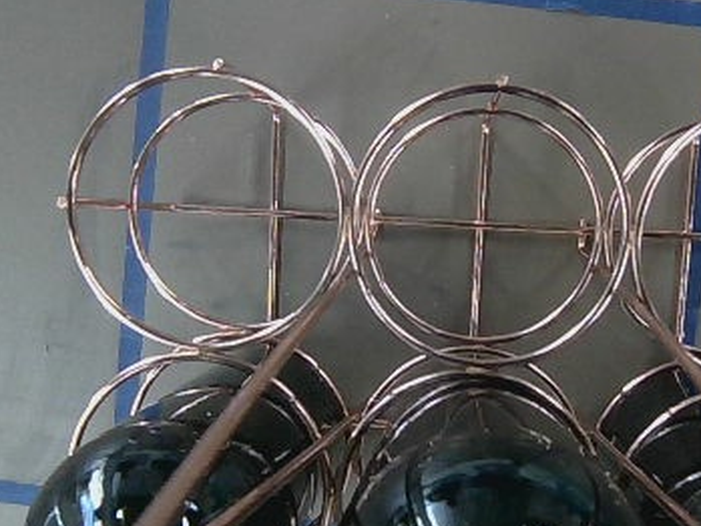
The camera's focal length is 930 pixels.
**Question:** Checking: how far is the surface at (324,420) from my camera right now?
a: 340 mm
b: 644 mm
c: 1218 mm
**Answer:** a

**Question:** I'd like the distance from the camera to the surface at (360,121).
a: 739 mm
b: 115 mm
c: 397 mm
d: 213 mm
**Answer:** c

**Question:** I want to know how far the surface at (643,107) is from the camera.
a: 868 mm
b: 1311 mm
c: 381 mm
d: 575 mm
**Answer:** c

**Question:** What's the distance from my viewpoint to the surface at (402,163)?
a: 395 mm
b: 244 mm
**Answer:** a

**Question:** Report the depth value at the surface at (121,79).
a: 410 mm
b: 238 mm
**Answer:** a

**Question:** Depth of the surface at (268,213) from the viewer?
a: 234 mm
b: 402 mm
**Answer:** b

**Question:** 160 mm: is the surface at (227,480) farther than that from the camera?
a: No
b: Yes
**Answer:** b

